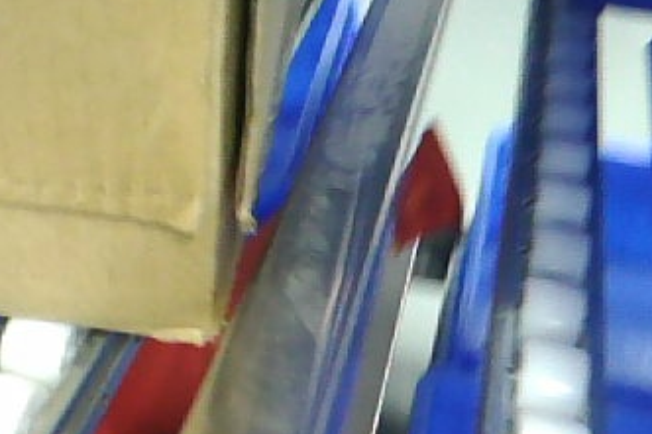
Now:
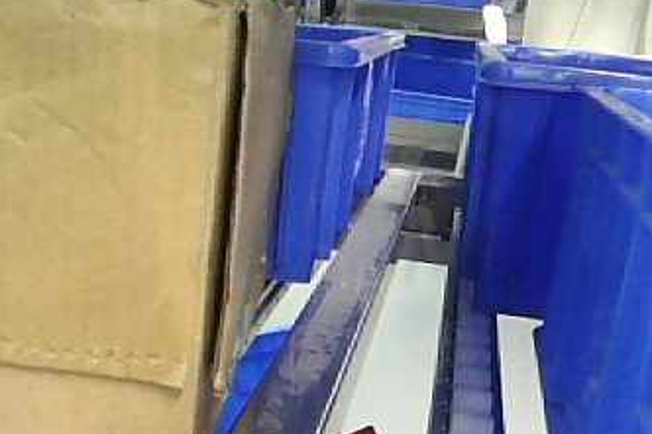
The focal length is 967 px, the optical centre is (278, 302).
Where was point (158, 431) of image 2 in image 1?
[170, 272]
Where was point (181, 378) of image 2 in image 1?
[194, 218]
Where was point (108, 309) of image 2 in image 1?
[91, 135]
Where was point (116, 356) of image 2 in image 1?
[108, 191]
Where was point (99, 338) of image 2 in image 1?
[82, 171]
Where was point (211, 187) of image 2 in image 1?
out of view
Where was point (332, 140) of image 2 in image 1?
out of view
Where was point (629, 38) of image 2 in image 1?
out of view
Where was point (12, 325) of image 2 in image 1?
out of view
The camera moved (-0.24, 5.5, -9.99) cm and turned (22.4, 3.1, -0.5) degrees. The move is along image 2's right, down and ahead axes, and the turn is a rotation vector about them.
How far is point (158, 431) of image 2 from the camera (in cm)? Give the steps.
Same point in image 1: (170, 272)
Lens distortion: small
Without the rotation = (170, 272) rotated by (-22.4, -3.1, 0.5) degrees = (105, 666)
Disparity in y = 666 - 431 = 235 px
Pixels from centre = 666 - 302 = 364 px
Depth = (focal length * move down - pixels from centre * move ahead) / disparity = (967 * 5.5 - 364 * (-9.99)) / 235 = (5318.5 - (-3636.36)) / 235 = 8954.86 / 235 = 38.1 cm
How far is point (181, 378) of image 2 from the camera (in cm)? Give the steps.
Same point in image 1: (194, 218)
Lens distortion: small
Without the rotation = (194, 218) rotated by (-22.4, -3.1, 0.5) degrees = (134, 605)
Disparity in y = 605 - 378 = 227 px
Pixels from centre = 605 - 302 = 303 px
Depth = (focal length * move down - pixels from centre * move ahead) / disparity = (967 * 5.5 - 303 * (-9.99)) / 227 = (5318.5 - (-3026.97)) / 227 = 8345.47 / 227 = 36.8 cm
